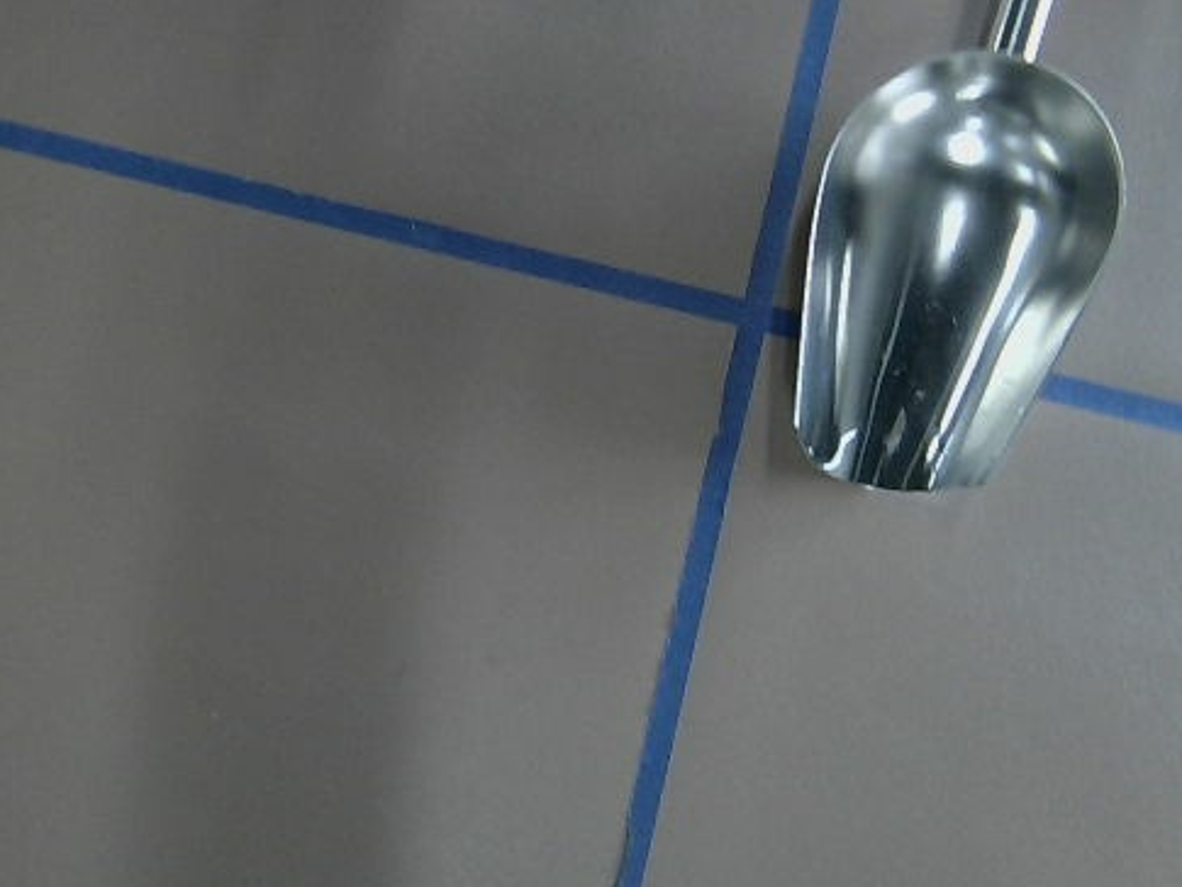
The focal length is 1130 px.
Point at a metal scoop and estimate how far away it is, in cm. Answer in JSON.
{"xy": [959, 266], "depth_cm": 37.3}
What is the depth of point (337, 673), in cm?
39.1
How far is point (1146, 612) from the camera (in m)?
0.394
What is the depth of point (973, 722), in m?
0.390
